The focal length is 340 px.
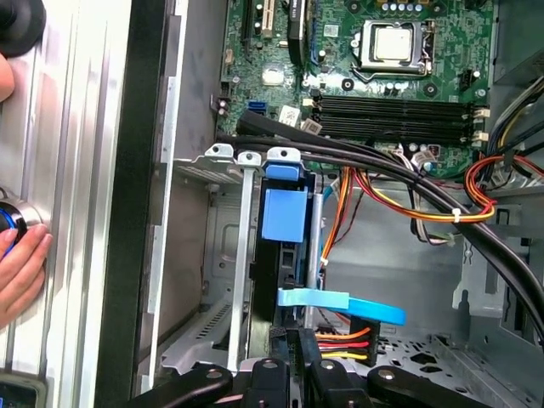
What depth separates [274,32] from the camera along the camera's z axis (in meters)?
0.320

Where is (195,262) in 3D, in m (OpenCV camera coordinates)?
(-0.069, 0.048, 0.299)

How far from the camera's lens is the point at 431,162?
0.302 m

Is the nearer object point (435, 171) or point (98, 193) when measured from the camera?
point (435, 171)

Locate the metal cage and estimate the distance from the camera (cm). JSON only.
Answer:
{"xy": [212, 255], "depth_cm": 33.3}

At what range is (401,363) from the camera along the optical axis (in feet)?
0.848

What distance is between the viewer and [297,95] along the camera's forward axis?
0.316m

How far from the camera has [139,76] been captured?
16.5 centimetres

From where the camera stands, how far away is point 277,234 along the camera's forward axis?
0.173m

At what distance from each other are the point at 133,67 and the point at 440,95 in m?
0.265

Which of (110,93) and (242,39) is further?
(110,93)

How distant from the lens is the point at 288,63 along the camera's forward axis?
319mm

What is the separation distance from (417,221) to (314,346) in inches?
6.65

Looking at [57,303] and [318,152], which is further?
[57,303]

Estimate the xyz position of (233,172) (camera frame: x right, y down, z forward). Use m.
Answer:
(-0.026, -0.024, 0.221)

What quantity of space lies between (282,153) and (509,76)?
0.252m

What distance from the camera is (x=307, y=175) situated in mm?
183

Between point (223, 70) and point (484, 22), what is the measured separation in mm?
245
